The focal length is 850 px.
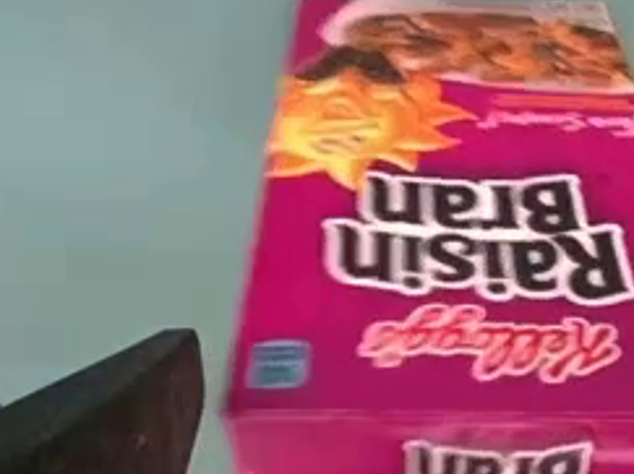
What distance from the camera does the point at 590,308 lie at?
0.105m

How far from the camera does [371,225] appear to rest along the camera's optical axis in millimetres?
119

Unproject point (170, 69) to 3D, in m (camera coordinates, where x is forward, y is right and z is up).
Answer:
(0.215, -0.035, 0.041)

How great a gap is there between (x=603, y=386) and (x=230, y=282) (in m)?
0.178

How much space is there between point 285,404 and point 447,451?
19 mm

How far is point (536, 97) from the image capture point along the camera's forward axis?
146 millimetres

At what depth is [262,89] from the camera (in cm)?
21.6

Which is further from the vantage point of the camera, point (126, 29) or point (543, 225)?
point (126, 29)

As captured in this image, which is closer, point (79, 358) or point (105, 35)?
point (105, 35)

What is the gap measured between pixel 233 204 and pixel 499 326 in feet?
0.486

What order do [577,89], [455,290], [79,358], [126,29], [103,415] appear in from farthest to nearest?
[79,358] > [126,29] > [577,89] > [455,290] > [103,415]

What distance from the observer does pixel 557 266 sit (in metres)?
0.112

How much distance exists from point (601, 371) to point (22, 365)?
0.240 metres

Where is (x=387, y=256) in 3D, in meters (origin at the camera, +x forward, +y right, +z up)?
(0.114, 0.010, -0.003)

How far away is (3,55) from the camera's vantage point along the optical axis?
217 mm

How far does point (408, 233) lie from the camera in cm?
11.7

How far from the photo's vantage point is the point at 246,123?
22.3 cm

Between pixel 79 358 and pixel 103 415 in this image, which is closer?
pixel 103 415

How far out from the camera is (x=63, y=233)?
25.6cm

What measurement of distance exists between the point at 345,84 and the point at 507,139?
32 millimetres

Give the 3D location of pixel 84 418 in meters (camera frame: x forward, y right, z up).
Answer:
(0.084, -0.021, -0.017)

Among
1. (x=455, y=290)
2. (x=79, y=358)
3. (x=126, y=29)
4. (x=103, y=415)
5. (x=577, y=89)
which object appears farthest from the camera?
(x=79, y=358)

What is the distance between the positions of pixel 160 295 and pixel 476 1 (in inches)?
5.44
